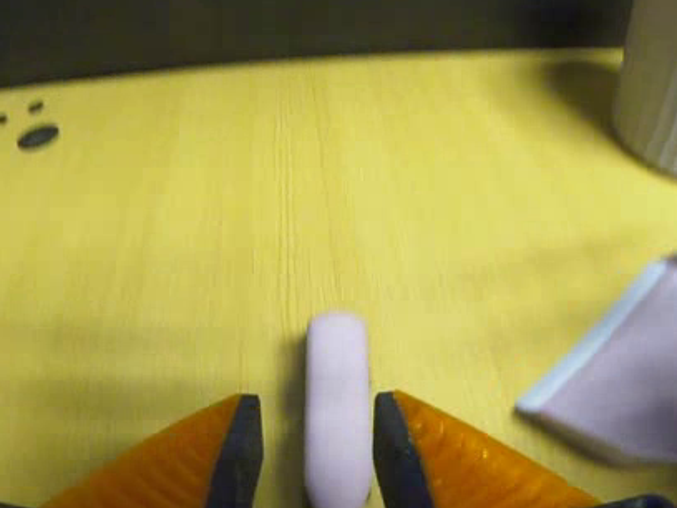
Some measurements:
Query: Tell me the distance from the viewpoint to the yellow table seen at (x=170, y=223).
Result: Roughly 44.4 cm.
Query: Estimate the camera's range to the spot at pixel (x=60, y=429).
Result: Close to 30.7 cm.
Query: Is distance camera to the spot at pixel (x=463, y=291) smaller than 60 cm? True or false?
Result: true
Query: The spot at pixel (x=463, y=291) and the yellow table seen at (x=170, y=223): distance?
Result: Looks like 25.3 cm.
